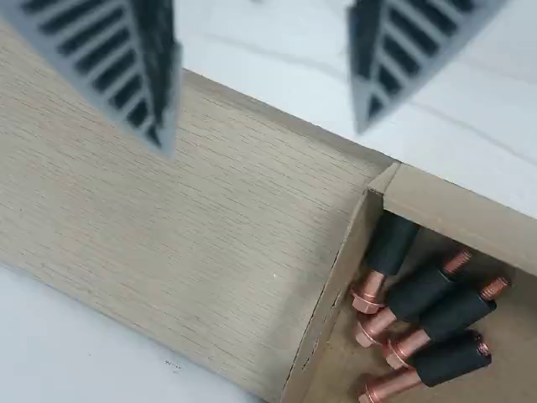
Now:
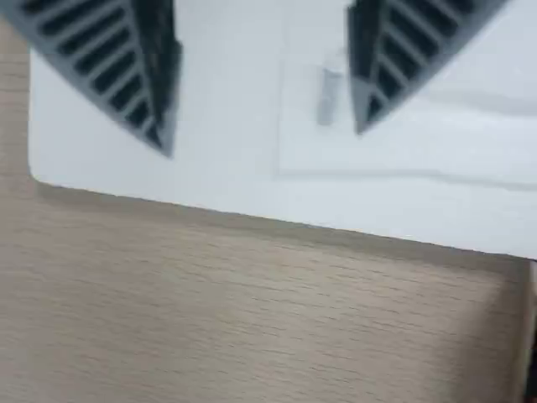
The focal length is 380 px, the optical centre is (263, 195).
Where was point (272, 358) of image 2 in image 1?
out of view
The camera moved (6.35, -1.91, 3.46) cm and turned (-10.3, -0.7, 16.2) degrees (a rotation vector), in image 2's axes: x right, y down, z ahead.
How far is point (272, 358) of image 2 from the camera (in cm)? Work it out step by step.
Match in image 1: out of view, so can't triangulate
Depth by eye ≈ 27.3 cm
